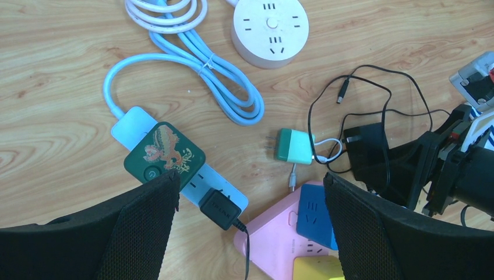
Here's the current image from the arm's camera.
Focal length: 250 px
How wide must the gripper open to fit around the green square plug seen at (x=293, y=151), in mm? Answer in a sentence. Measured across, the green square plug seen at (x=293, y=151) comes to 44 millimeters.
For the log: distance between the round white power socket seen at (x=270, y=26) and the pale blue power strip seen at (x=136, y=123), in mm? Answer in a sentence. A string stretched from the round white power socket seen at (x=270, y=26) to the pale blue power strip seen at (x=136, y=123) would measure 202 millimeters.
